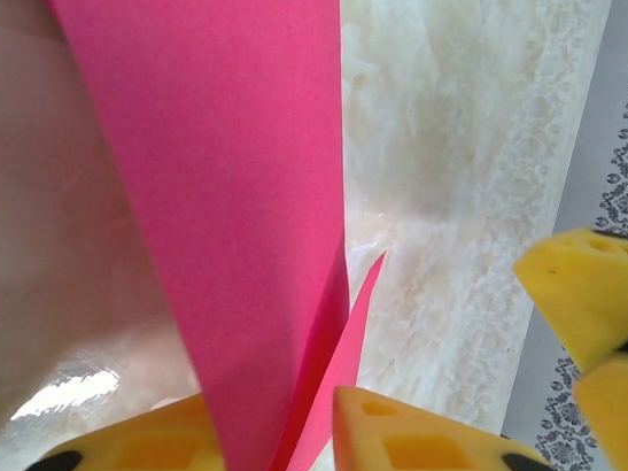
In three-dimensional space, how far apart are the spot at pixel (91,277) and the folded paper at (217,192), in cm? Return JSON.
Answer: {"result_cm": 3.2}
What's the spatial distance between the spot at pixel (84,163) and the spot at pixel (543,213), in cm? Return JSON.
Answer: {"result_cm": 50.2}
Does the gap between the lens and the folded paper at (217,192) exceed 4.8cm? Return JSON.
Answer: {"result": true}
Give me the depth of the spot at pixel (481,408). I need it in cm. Return JSON.
Answer: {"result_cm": 46.2}
i need the depth for the spot at pixel (543,213)
I need it in cm. Return JSON.
Answer: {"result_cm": 49.5}
